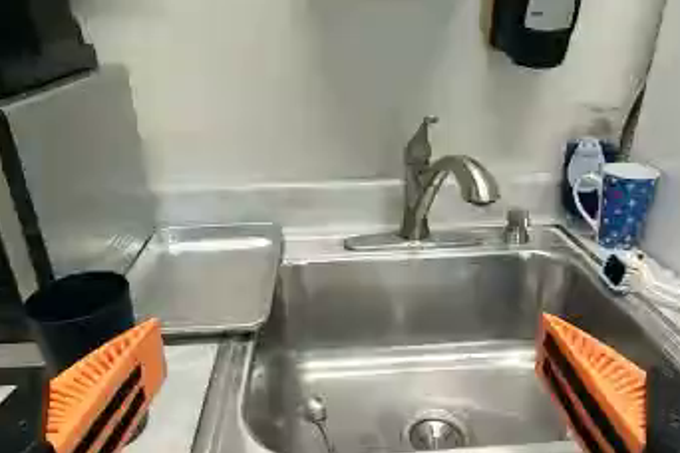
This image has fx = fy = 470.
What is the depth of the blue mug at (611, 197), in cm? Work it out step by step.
Physical size ≈ 14.9 cm
Opposite edges: (600, 244), (621, 163)
Size in the image = √((621 - 600)² + (244 - 163)²) = 84 px
Depth = focal length · physical size / size in the image = 470 · 14.9 / 84 = 83.4 cm
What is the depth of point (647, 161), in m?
0.863
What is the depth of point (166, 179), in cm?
90.6
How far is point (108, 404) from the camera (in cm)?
14.1
